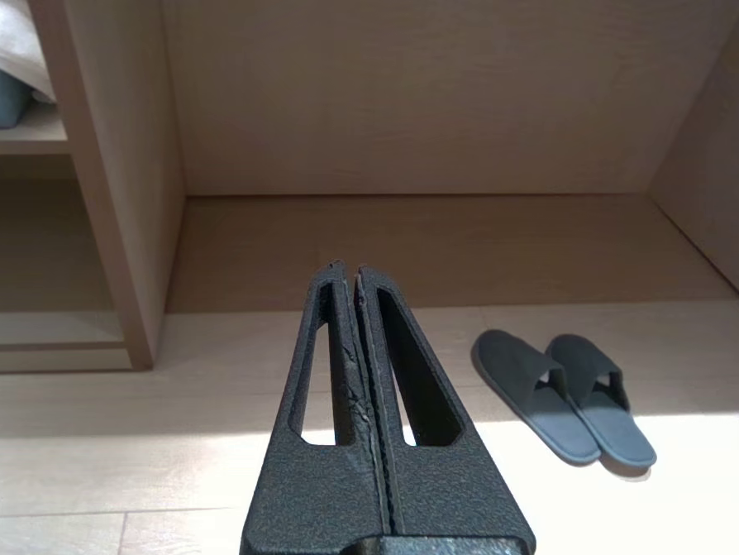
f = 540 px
Query: For my lab report, what is the width of the grey fabric at (511, 365)?
[A] 10.5cm
[B] 5.3cm
[C] 2.7cm
[D] 20.6cm
Result: A
Query: What's the span of the grey fabric at (511, 365) along its longest direction?
[A] 54.2cm
[B] 26.1cm
Result: B
Query: how far away is the grey fabric at (511, 365) from the camera in this shot
[A] 22.7cm
[B] 45.3cm
[C] 90.3cm
Result: C
